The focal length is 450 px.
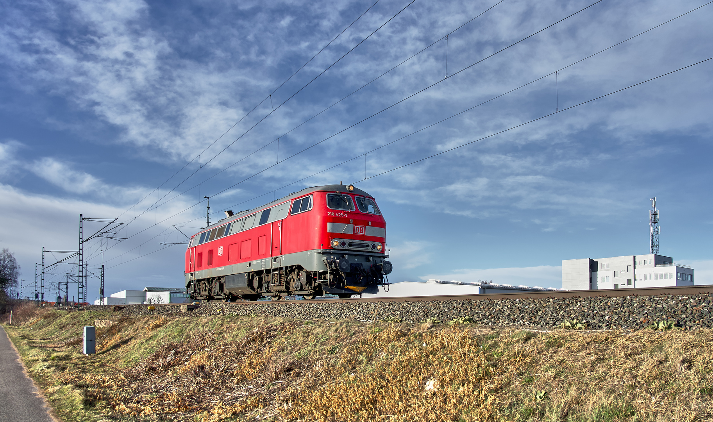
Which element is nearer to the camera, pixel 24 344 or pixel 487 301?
pixel 487 301

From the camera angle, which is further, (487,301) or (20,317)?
(20,317)

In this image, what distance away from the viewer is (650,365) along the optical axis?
5441mm

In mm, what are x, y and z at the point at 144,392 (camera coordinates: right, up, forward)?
(-5151, -4416, 10867)

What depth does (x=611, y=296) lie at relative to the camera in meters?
9.98

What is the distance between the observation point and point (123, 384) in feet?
39.9

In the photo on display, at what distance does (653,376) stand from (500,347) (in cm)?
212

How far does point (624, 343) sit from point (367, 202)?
43.5 feet

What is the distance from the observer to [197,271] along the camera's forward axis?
28.4m

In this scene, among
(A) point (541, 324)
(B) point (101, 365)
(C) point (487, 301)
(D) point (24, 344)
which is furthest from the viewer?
(D) point (24, 344)

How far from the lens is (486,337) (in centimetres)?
757

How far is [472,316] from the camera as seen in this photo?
10469 mm

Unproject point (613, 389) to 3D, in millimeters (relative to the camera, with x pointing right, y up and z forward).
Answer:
(3027, -2100, 5270)

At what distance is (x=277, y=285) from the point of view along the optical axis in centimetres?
1909

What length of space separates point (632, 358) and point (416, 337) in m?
3.70

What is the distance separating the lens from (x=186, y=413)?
889 cm

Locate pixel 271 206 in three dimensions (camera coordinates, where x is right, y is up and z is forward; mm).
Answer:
(-3812, 201, 20031)

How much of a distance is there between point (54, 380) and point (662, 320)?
53.7 ft

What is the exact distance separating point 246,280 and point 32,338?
19.6 meters

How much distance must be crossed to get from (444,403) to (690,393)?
280 centimetres

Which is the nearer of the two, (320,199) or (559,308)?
(559,308)

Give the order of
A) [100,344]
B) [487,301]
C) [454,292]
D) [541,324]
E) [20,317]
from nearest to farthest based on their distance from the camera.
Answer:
[541,324]
[487,301]
[100,344]
[454,292]
[20,317]

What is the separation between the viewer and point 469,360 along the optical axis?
6824 mm
